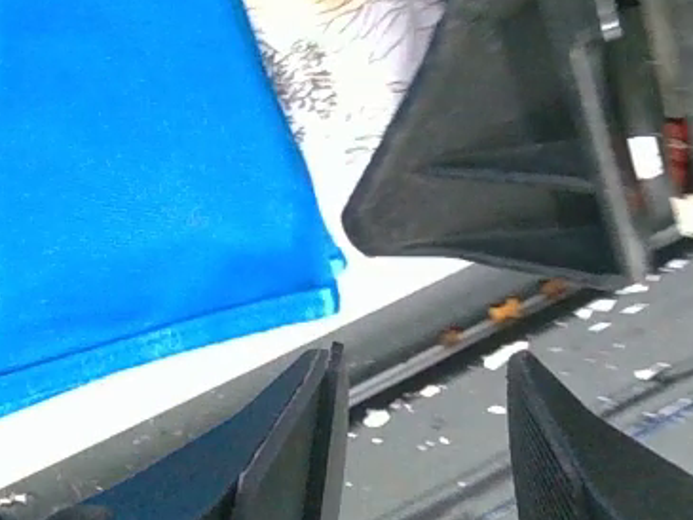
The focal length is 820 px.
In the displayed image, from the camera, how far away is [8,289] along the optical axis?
0.235m

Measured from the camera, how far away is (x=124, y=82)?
21.9 cm

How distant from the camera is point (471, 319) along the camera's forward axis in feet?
0.895

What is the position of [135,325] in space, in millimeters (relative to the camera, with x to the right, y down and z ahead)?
(-60, 19, 245)

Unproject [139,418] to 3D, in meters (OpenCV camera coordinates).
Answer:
(-0.063, 0.049, 0.260)

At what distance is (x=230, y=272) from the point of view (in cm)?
24.4

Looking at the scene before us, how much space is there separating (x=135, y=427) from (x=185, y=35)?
0.121 metres

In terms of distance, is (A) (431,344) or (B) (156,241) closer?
(B) (156,241)

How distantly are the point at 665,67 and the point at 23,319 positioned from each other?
18.3 centimetres

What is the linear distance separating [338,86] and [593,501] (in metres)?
0.175

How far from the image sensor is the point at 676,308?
11.16 inches

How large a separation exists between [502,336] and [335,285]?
0.212 feet

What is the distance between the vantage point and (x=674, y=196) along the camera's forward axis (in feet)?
0.522

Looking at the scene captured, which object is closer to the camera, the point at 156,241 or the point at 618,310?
the point at 156,241

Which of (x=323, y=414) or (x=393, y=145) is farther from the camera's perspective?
(x=393, y=145)

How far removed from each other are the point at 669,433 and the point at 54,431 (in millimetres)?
217

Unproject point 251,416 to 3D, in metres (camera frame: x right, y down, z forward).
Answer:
(-0.012, 0.021, 0.109)

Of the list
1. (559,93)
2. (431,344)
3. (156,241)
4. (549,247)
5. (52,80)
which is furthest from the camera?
(431,344)

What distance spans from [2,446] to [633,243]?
0.194 m

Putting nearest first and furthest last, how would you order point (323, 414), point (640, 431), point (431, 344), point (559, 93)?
point (323, 414) < point (559, 93) < point (431, 344) < point (640, 431)

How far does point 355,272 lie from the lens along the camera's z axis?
0.255m

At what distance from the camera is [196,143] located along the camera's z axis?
0.228 metres

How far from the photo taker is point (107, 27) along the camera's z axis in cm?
21.3
